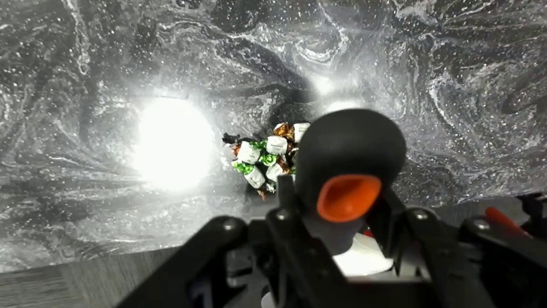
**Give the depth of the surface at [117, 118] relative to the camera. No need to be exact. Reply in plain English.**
It's about 366 millimeters away.

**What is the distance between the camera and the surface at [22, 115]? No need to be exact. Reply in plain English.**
The depth is 357 millimeters.

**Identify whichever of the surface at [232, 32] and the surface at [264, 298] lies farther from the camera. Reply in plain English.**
The surface at [264, 298] is further.

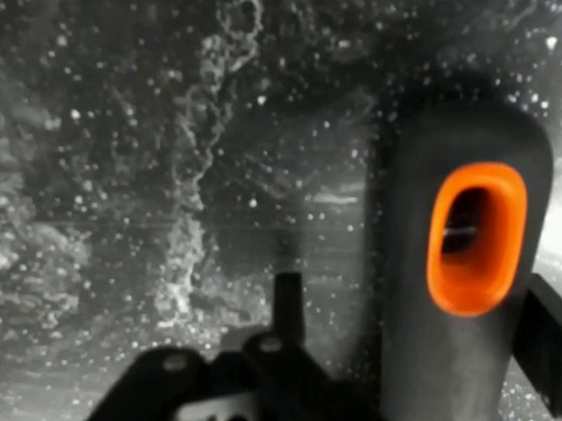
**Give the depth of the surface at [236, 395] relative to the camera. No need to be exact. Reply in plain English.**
It's about 114 millimeters away.

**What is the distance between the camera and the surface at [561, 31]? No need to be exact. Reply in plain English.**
The depth is 139 millimeters.

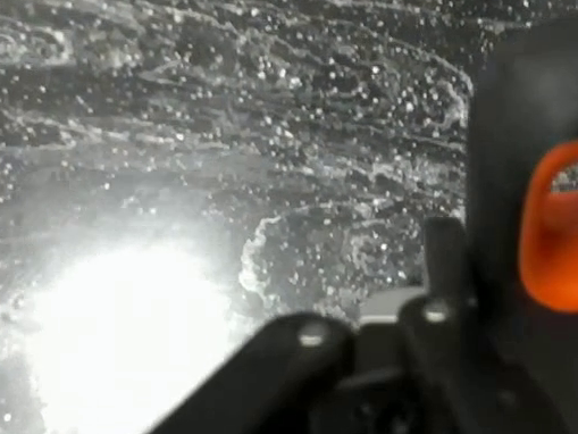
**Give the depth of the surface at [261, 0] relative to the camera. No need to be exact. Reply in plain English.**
It's about 297 millimeters away.

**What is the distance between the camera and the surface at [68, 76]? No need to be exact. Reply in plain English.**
The depth is 307 millimeters.

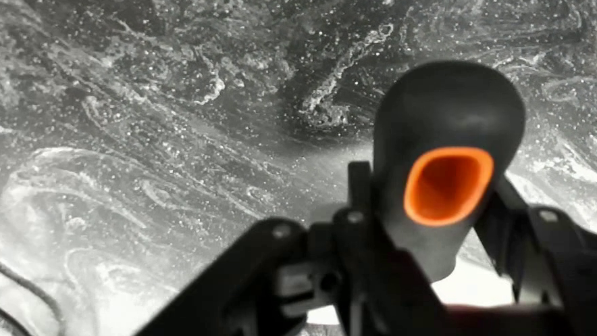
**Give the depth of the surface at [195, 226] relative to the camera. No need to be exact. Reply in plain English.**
It's about 476 millimeters away.

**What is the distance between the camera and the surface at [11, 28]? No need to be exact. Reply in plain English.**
The depth is 360 millimeters.

